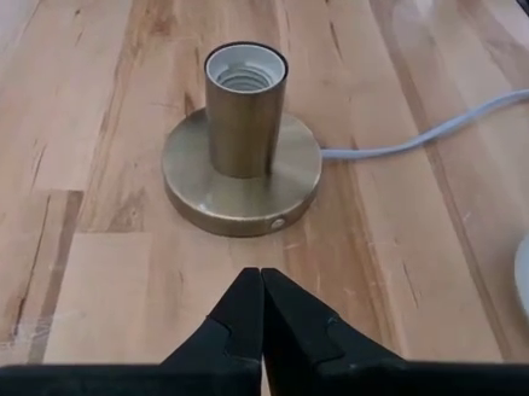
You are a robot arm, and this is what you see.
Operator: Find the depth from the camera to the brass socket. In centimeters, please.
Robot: 20.3 cm
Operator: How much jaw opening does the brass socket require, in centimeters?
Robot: 9.3 cm
